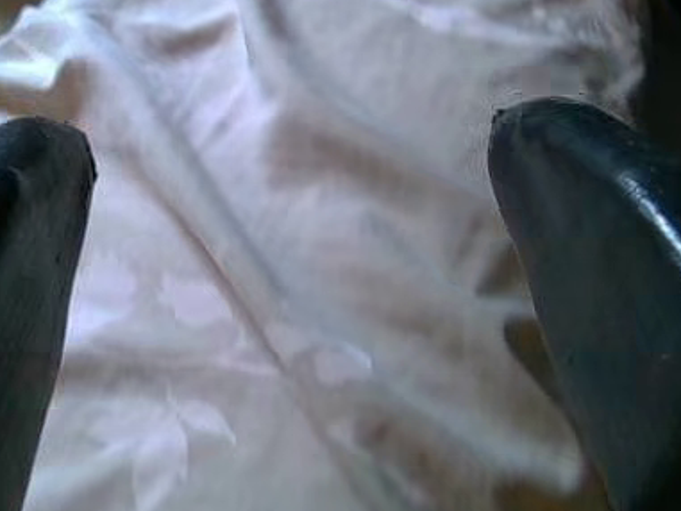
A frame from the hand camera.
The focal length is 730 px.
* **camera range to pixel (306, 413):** 9.3 inches.
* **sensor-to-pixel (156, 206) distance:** 11.8 inches.
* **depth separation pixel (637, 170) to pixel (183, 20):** 12.0 inches.
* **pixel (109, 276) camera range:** 11.0 inches.
